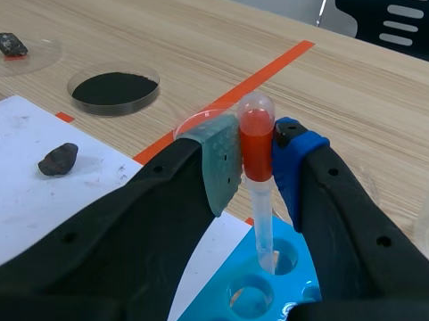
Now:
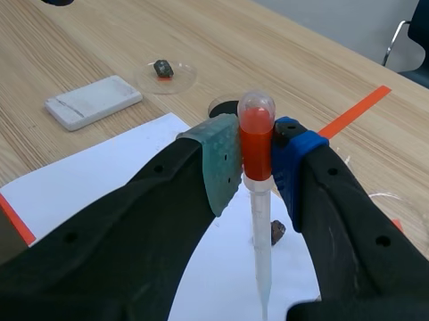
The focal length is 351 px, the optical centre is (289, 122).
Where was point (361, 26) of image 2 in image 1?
[287, 4]
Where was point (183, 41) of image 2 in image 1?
[50, 17]
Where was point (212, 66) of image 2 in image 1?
[87, 39]
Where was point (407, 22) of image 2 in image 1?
out of view
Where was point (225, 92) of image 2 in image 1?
[99, 64]
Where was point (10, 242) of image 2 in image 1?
out of view
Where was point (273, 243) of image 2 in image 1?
hidden
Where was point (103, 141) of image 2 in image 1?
out of view
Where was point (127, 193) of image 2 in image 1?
on the gripper
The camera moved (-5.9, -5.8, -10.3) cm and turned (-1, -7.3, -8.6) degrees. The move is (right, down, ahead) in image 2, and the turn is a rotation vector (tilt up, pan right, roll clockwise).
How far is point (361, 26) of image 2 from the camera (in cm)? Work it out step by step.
Same point in image 1: (287, 4)
Lens distortion: small
With the camera's turn undone = (287, 4) rotated by (1, 7.3, 8.6) degrees = (350, 0)
Disparity in y = 0 - 26 = -26 px
Pixels from centre = 0 - 122 = -122 px
Depth = (focal length * move down - pixels from centre * move ahead) / disparity = (351 * (-5.8) - (-122) * (-10.3)) / (-26) = (-2035.8 - 1256.6) / (-26) = -3292.4 / (-26) = 126.6 cm
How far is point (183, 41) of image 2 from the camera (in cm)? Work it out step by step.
Same point in image 1: (50, 17)
Lens distortion: too large to triangulate
Estimated depth ≈ 63.5 cm
